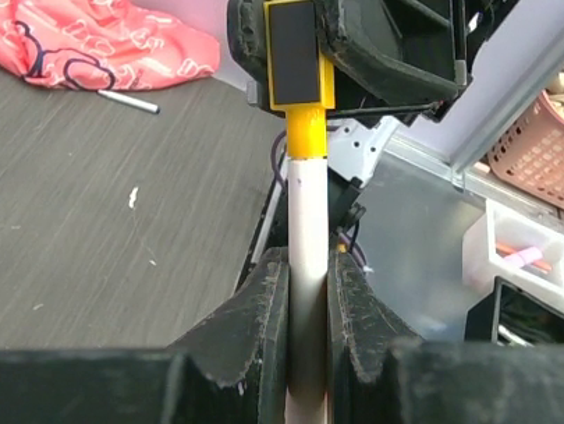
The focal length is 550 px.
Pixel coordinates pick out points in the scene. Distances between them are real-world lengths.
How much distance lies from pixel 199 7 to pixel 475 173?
0.549 meters

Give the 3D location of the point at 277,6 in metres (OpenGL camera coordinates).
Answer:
(-0.001, 0.046, -0.121)

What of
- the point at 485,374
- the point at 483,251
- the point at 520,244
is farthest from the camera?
the point at 520,244

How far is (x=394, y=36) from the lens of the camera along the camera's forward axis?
0.163 meters

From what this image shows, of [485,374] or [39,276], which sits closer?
[485,374]

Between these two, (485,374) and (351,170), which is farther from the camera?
(351,170)

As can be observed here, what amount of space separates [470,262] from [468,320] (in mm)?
90

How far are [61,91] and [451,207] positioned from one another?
606mm

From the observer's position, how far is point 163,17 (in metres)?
0.829

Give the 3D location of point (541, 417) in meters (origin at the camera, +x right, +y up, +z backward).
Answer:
(0.015, -0.012, -0.032)

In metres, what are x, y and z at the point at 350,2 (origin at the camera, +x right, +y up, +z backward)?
(0.016, 0.049, -0.126)

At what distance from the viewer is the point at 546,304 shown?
0.701 m

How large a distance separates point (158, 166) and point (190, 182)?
45 millimetres

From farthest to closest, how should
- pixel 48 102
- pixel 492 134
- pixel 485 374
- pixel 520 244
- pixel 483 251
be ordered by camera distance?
pixel 492 134 → pixel 520 244 → pixel 483 251 → pixel 48 102 → pixel 485 374

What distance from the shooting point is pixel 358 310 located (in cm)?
9.8

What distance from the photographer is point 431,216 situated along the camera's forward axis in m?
0.846

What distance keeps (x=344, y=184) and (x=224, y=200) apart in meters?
0.191

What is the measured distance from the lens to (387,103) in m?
0.157

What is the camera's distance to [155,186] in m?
0.682

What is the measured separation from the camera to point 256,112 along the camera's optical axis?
2.758 ft

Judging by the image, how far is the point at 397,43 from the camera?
6.49 inches

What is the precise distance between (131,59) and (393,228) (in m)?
0.442

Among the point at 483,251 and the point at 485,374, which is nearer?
the point at 485,374
